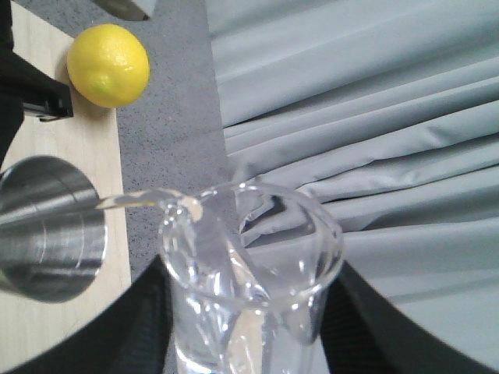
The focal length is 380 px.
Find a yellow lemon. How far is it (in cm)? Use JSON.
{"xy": [107, 61], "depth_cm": 29.8}
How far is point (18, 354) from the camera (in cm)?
23.6
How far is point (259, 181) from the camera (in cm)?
68.9
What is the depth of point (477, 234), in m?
0.544
